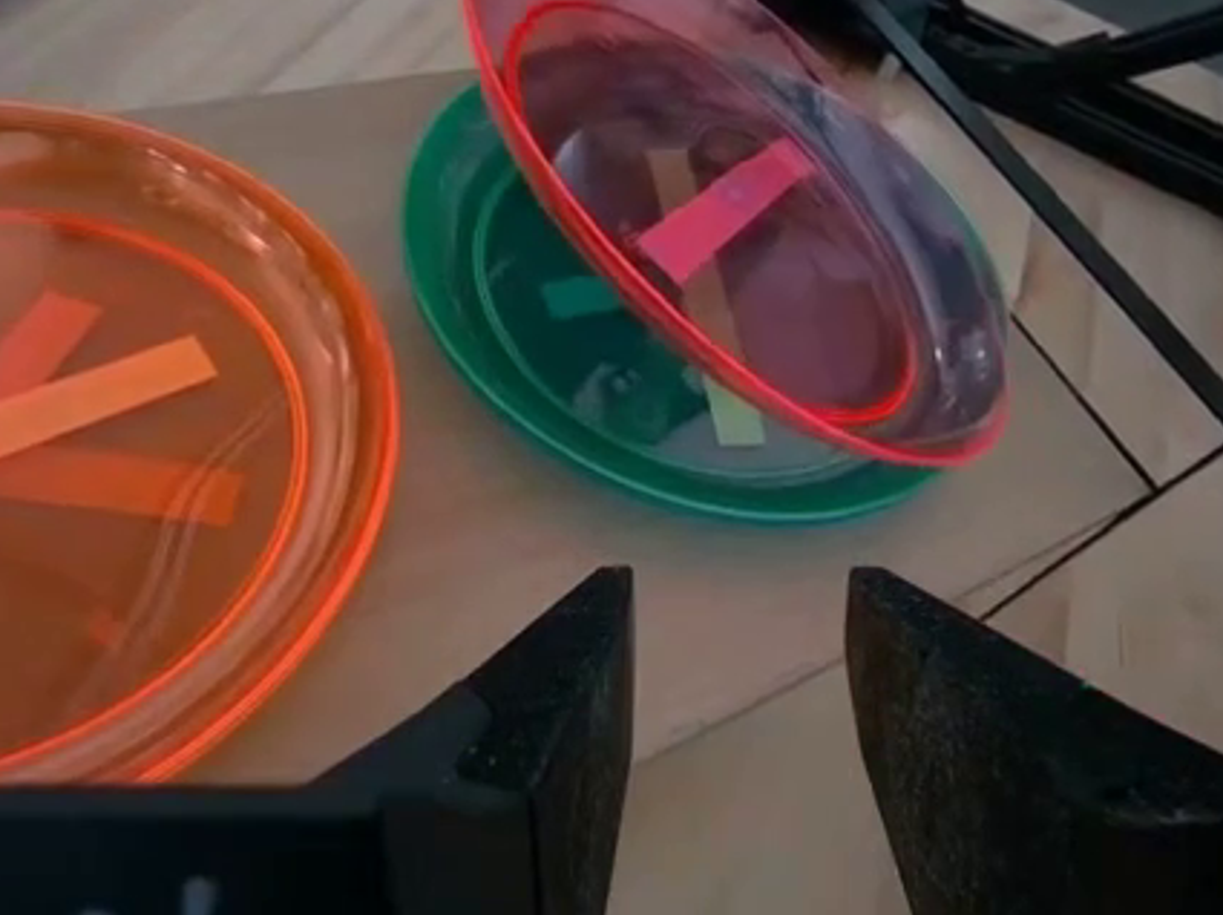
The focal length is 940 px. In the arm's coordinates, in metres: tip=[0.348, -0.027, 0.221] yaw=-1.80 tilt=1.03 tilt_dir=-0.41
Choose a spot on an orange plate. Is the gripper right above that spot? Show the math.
Orange plate: pixel (18, 450)
Going straight down, the gripper lands at: (609, 816)
Offset right in the image ≈ -0.118 m
Offset up in the image ≈ 0.057 m
Image right, in the arm's axes = (cos(yaw), sin(yaw)) = (cos(-1.80), sin(-1.80)) = (-0.227, -0.974)
Image up, in the arm's axes = (-sin(yaw), cos(yaw)) = (0.974, -0.227)
Move = offset right * image right + offset up * image up = -0.118 * (-0.227, -0.974) + 0.057 * (0.974, -0.227) = (0.082, 0.102) m
Target = tip + move = (0.348, -0.027) + (0.082, 0.102) = (0.430, 0.075) m
Length of the move = sqrt(0.082^2 + 0.102^2) = 0.131 m
Lined up (within 0.02 m)? 0.131 >= 0.02, so no
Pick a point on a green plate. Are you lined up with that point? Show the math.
Green plate: pixel (611, 363)
Going straight down, the gripper lands at: (609, 816)
Offset right in the image ≈ -0.006 m
Offset up in the image ≈ 0.102 m
Image right, in the arm's axes = (cos(yaw), sin(yaw)) = (cos(-1.80), sin(-1.80)) = (-0.227, -0.974)
Image up, in the arm's axes = (-sin(yaw), cos(yaw)) = (0.974, -0.227)
Move = offset right * image right + offset up * image up = -0.006 * (-0.227, -0.974) + 0.102 * (0.974, -0.227) = (0.101, -0.017) m
Target = tip + move = (0.348, -0.027) + (0.101, -0.017) = (0.449, -0.044) m
Length of the move = sqrt(0.101^2 + (-0.017)^2) = 0.102 m
Lined up (within 0.02 m)? 0.102 >= 0.02, so no
